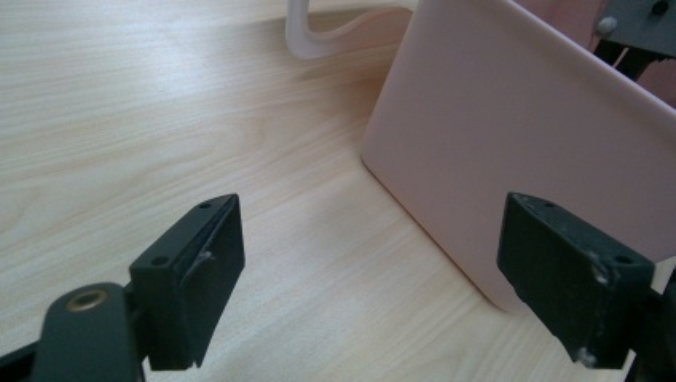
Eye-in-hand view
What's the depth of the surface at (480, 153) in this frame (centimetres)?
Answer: 19.2 centimeters
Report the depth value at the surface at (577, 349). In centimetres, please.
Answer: 7.1 centimeters
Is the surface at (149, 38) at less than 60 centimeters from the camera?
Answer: yep
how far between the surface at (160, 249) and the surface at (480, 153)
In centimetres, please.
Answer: 17.1 centimeters
